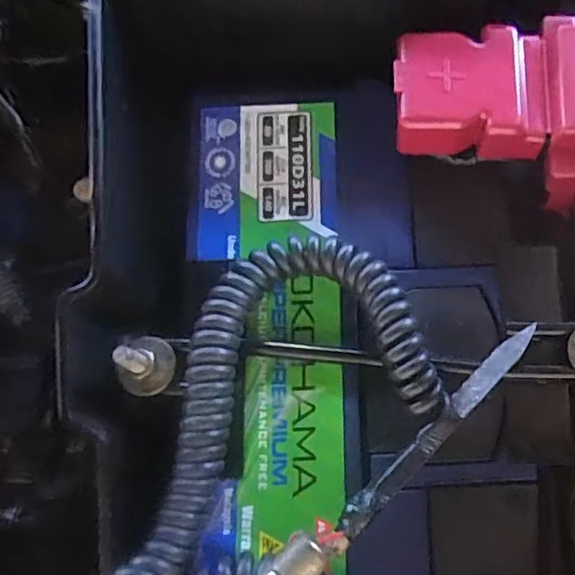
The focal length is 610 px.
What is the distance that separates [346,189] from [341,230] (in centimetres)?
2.3

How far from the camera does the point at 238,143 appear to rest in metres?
0.32

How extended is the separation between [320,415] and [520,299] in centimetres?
10.8

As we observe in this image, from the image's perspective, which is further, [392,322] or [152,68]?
[152,68]

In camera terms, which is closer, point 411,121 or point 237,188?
point 411,121

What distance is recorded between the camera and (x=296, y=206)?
30.2 centimetres

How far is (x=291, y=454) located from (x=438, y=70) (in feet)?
0.59

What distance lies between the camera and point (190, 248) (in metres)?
0.30

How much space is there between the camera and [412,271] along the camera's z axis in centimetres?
28.1

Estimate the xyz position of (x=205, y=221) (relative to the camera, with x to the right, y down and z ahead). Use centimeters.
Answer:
(-3.5, -3.0, 30.9)

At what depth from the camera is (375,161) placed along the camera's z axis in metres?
0.31

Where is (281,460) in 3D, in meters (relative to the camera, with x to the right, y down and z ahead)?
(-0.001, 0.077, 0.265)

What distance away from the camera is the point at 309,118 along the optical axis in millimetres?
315

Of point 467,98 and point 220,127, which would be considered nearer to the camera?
point 467,98

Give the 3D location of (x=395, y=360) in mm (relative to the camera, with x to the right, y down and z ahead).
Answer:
(46, 31, 244)

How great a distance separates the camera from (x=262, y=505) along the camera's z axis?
261mm

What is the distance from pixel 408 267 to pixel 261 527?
0.440ft

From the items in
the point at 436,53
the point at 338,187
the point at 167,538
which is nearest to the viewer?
the point at 167,538

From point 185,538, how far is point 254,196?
0.16m

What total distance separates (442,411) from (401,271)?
0.07 metres

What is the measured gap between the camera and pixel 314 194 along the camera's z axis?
30.3 centimetres

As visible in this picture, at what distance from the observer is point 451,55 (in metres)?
0.27

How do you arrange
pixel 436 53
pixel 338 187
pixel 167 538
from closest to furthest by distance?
pixel 167 538
pixel 436 53
pixel 338 187
